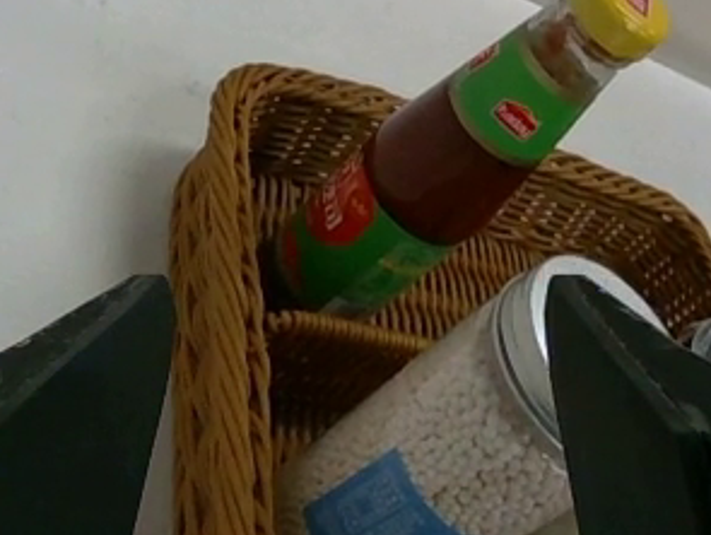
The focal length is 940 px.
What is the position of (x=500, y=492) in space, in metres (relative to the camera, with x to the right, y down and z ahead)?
(0.037, 0.057, 0.244)

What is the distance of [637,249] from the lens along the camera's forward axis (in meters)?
0.512

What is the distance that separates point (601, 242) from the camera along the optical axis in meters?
0.506

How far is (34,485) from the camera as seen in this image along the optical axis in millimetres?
98

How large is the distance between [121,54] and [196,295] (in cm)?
14.4

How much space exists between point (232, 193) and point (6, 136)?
0.104m

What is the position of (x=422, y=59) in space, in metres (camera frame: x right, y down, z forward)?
(0.041, -0.127, 0.561)

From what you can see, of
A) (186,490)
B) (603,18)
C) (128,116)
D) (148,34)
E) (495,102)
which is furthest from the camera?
(148,34)

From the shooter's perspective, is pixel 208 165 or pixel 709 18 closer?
pixel 208 165

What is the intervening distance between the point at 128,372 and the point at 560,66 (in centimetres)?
19.2

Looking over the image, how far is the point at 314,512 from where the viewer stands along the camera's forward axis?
0.946 feet

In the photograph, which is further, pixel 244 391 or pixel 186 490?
pixel 186 490

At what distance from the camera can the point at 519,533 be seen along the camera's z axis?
260mm

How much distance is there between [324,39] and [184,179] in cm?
16.5

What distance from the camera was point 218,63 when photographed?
459 mm

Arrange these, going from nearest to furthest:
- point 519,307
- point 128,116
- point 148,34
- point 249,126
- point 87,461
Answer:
point 87,461
point 519,307
point 249,126
point 128,116
point 148,34

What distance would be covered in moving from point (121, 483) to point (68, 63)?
317 mm

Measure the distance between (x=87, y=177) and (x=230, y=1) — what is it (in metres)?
0.156

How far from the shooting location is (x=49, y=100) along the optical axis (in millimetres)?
391

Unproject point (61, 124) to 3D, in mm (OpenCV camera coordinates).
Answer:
(-121, -60, 387)

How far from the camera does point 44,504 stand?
100mm

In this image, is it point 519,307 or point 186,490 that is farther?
point 186,490

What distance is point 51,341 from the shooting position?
4.51 inches
